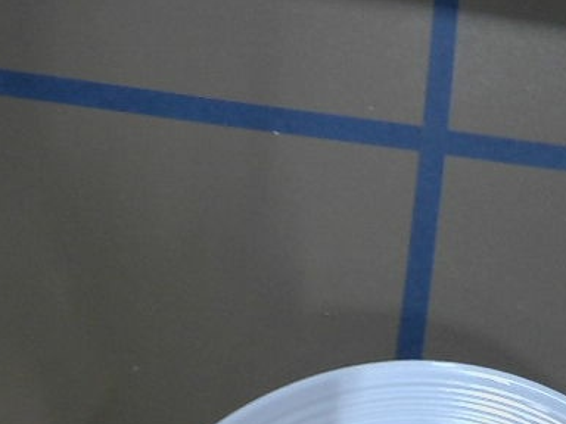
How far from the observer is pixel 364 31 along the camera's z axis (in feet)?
0.90

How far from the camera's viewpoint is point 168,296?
254 mm

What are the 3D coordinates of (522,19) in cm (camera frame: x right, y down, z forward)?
(9.6, -7.7, 28.1)

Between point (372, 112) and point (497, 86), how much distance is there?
5.1 cm

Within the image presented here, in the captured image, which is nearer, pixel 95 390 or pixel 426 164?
pixel 95 390

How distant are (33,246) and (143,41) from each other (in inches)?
3.50

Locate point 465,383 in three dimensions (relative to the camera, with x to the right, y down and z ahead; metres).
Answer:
(0.060, 0.056, 0.222)

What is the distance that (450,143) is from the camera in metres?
0.27

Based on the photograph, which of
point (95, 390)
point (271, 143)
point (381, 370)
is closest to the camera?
point (381, 370)

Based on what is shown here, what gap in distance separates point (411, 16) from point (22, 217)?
0.17 meters

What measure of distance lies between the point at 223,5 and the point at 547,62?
131 mm

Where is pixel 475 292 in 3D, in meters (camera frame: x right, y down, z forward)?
(0.074, 0.031, 0.263)

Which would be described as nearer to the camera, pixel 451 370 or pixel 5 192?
pixel 451 370

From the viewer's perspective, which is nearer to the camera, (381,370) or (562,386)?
(381,370)

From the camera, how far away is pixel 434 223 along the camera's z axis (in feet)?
0.87

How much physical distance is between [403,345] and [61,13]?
18.3cm

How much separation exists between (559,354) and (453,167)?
8.3cm

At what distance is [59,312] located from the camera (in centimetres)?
25.0

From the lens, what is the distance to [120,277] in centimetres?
25.4

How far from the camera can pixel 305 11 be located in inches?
10.81

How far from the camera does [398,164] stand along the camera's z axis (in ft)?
0.88

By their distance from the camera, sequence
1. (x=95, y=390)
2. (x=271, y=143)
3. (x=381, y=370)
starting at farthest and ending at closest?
1. (x=271, y=143)
2. (x=95, y=390)
3. (x=381, y=370)

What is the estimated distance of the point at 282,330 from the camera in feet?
0.84
